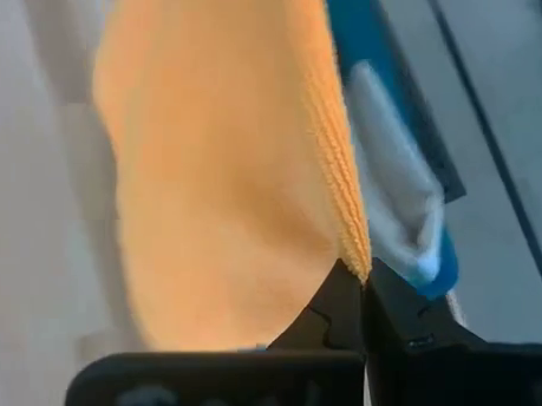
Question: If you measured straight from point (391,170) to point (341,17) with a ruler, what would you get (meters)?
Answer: 0.138 m

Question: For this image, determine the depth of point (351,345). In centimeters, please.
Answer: 6.1 cm

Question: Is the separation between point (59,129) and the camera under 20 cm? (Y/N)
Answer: N

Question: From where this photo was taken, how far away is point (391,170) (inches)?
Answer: 10.9 in

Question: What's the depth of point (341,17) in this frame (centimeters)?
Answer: 31.1 cm

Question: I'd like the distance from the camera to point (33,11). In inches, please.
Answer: 10.8 in

